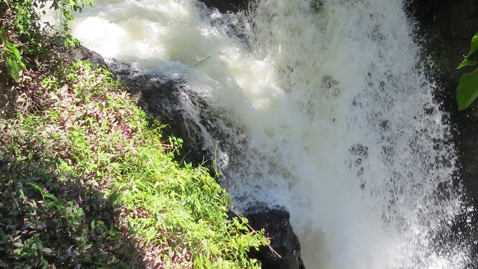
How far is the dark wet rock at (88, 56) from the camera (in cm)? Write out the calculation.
Edge pixels: (72, 50), (106, 62)
Actual size ≈ 33.7 cm
Size in the image = √((106 - 72)² + (62 - 50)²) = 36 px
Focal length ≈ 600 px
Depth = focal length × actual size / size in the image = 600 × 33.7 / 36 = 561.7 cm
